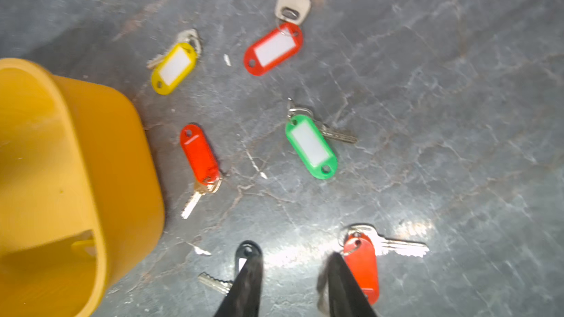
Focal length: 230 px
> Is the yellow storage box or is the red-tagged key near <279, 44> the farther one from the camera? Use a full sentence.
Given the yellow storage box and the red-tagged key near <279, 44>, the farther one from the lens is the yellow storage box.
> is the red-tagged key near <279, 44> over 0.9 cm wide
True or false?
True.
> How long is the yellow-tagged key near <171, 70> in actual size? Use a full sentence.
The overall length of the yellow-tagged key near <171, 70> works out to 4.8 cm.
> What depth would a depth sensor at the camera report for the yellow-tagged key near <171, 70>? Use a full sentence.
The yellow-tagged key near <171, 70> lies at roughly 19.1 cm from the camera.
